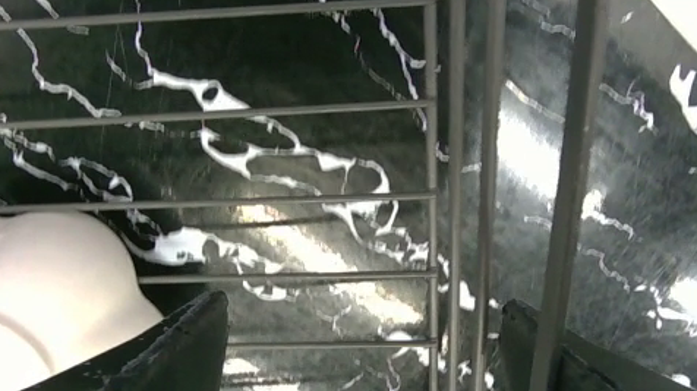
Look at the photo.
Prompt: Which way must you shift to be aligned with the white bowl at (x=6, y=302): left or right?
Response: Left

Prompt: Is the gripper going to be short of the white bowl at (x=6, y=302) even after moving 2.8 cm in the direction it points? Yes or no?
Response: No

